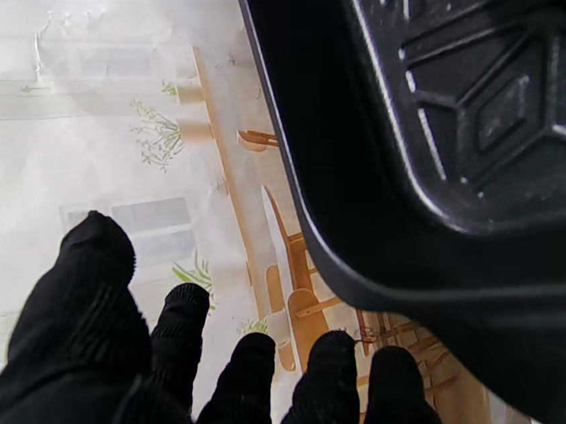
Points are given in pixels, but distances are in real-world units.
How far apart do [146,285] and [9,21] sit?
1.229ft

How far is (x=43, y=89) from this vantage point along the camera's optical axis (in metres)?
0.409

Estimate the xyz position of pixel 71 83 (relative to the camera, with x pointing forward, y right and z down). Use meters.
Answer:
(0.429, -0.268, -0.164)

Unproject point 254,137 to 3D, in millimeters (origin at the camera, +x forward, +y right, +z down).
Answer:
(554, -44, -112)

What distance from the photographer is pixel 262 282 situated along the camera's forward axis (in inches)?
19.60

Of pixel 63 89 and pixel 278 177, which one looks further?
pixel 278 177

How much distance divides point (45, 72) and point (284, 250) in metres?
0.391

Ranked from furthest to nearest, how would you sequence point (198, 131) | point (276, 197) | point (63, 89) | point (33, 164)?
point (276, 197)
point (198, 131)
point (63, 89)
point (33, 164)

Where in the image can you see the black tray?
(467,166)

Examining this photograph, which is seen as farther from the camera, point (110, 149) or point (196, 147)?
point (196, 147)

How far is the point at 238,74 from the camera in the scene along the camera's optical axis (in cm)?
57.3

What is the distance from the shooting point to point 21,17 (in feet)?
1.376

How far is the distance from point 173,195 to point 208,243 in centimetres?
7.7

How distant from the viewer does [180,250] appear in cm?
44.5

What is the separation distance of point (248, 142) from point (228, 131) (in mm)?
35

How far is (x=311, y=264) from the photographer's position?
0.547m

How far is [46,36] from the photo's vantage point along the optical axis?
0.429 m

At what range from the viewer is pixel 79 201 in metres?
0.397
